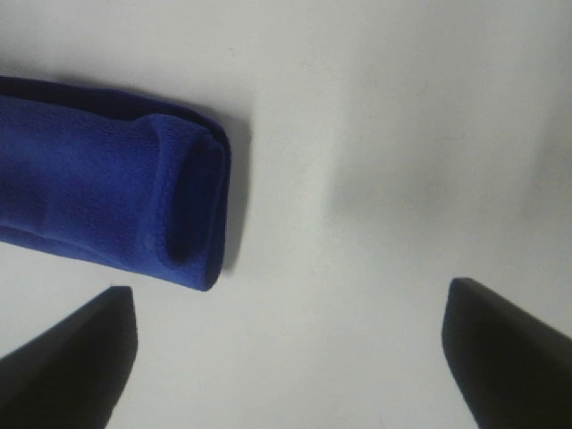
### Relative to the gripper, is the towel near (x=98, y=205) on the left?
Yes

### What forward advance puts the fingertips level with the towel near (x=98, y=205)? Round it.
~8 cm

